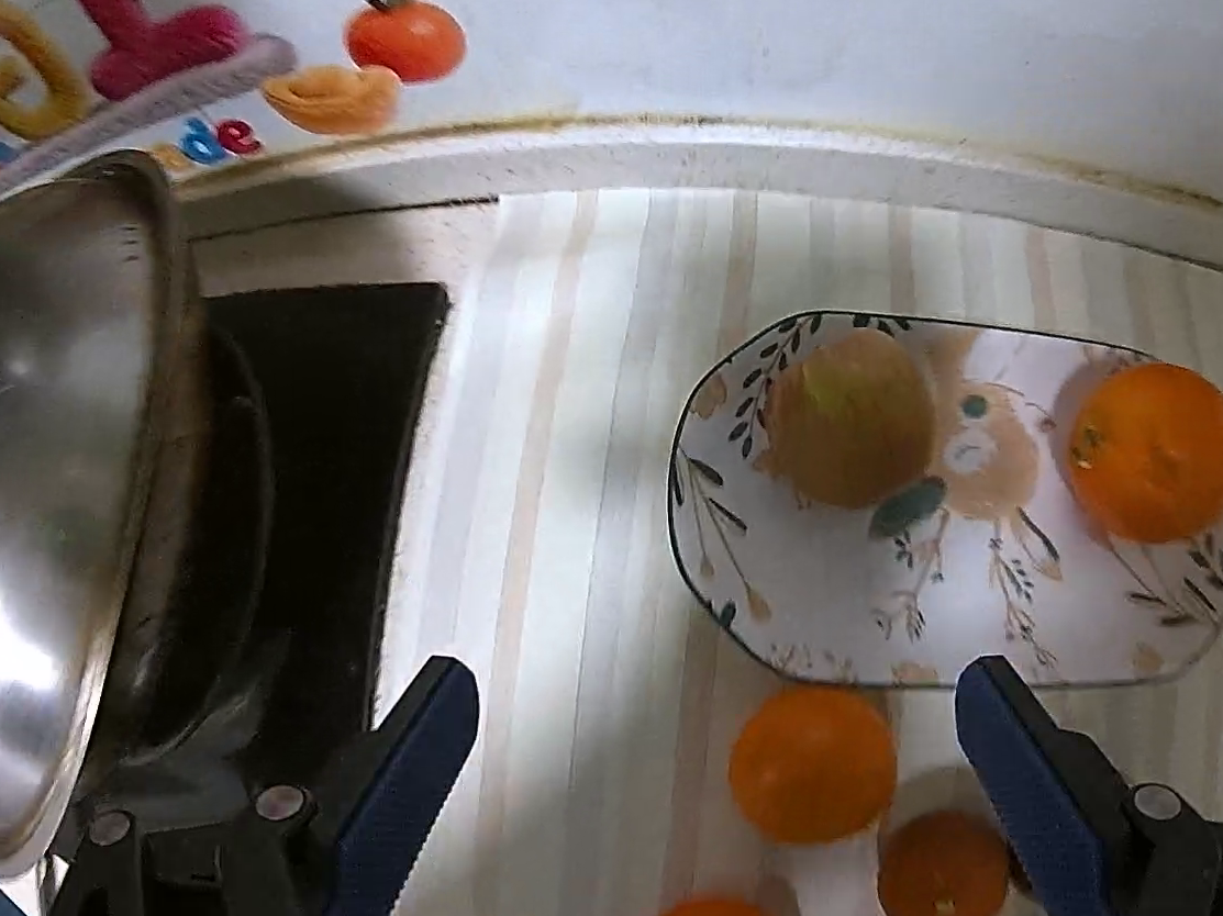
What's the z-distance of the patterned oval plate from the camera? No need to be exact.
Roughly 263 millimeters.
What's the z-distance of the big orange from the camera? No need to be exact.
Roughly 216 millimeters.
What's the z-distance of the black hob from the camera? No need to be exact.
Roughly 301 millimeters.
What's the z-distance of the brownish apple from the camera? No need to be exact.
Roughly 234 millimeters.
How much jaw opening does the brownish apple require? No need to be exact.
Roughly 65 millimeters.
